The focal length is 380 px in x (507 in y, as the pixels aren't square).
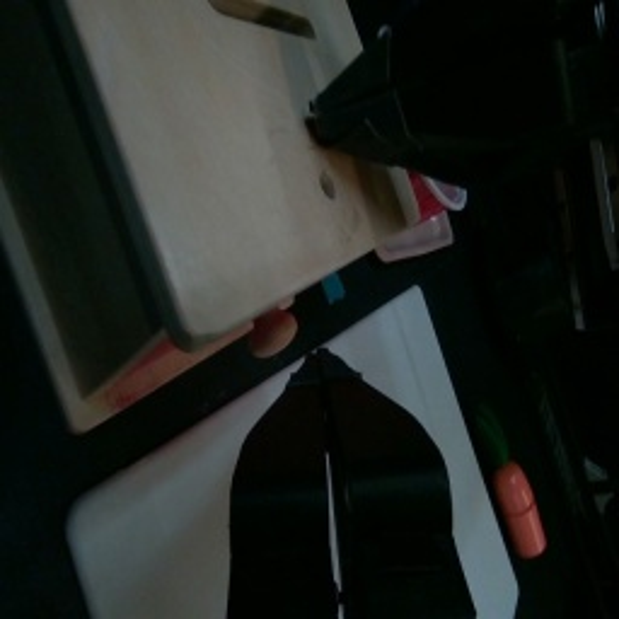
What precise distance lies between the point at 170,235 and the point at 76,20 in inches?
1.66

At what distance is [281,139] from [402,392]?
0.742 ft

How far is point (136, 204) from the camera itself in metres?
0.089

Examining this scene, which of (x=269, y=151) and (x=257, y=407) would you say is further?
(x=257, y=407)

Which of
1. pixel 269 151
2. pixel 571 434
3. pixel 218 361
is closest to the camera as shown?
pixel 269 151

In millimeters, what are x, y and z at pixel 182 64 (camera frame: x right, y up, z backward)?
(-36, 53, -106)

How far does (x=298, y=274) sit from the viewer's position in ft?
0.393

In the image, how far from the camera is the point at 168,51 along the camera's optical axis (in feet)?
0.337

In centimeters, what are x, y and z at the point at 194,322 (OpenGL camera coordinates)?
(-2.8, -0.1, -9.1)

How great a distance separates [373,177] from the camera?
0.168 metres

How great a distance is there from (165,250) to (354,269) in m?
0.235

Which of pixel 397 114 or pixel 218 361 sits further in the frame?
pixel 218 361

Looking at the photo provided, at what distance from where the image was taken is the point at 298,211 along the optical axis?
0.127 m

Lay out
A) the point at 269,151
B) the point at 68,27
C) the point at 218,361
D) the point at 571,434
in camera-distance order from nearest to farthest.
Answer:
the point at 68,27 < the point at 269,151 < the point at 218,361 < the point at 571,434

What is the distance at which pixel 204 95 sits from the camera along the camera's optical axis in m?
0.109

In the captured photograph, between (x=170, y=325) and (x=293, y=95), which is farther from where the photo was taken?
(x=293, y=95)

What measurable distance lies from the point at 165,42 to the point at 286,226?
5.1cm

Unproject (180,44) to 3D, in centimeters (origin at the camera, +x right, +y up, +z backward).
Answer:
(-3.7, 5.8, -10.6)

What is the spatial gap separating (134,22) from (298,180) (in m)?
0.058

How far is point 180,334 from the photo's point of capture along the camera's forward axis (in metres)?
0.090

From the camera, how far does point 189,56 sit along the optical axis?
10.8 cm

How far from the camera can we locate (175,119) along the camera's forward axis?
0.100m
